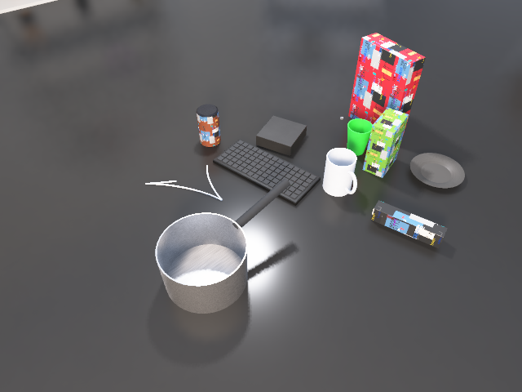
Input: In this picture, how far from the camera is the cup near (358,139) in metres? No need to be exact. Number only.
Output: 1.3
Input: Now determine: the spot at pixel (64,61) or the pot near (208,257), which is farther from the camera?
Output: spot at pixel (64,61)
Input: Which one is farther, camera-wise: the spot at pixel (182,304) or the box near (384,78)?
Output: box near (384,78)
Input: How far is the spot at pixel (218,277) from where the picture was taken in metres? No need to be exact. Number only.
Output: 1.0
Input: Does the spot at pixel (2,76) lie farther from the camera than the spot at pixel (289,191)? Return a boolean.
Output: True
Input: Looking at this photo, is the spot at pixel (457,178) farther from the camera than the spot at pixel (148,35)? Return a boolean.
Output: False
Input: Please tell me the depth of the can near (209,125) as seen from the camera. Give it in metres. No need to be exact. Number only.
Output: 1.3
